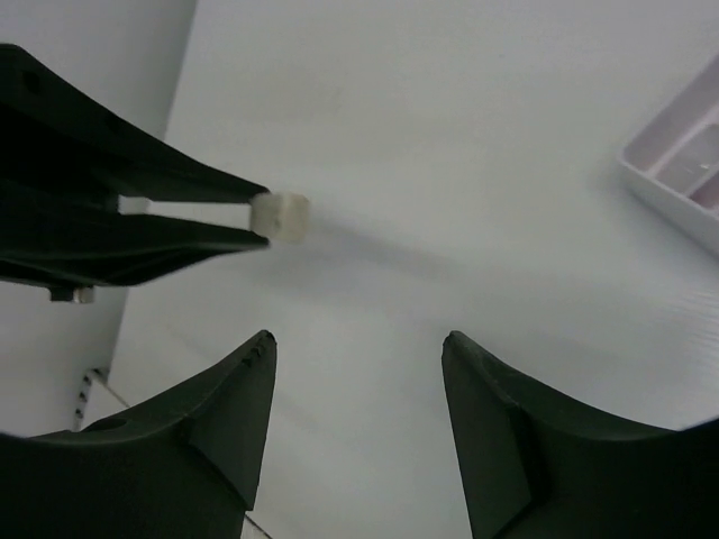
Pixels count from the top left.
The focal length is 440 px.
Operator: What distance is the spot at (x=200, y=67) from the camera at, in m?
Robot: Depth: 0.652 meters.
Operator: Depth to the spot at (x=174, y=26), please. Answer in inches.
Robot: Estimated at 29.3 inches.
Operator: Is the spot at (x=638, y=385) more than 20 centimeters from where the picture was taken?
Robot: Yes
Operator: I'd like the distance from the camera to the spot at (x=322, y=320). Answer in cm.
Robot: Somewhere near 45.5 centimeters.
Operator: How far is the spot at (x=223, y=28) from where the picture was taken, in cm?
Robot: About 63.0 centimeters from the camera.
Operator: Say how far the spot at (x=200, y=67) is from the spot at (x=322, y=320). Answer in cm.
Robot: 45.2 centimeters
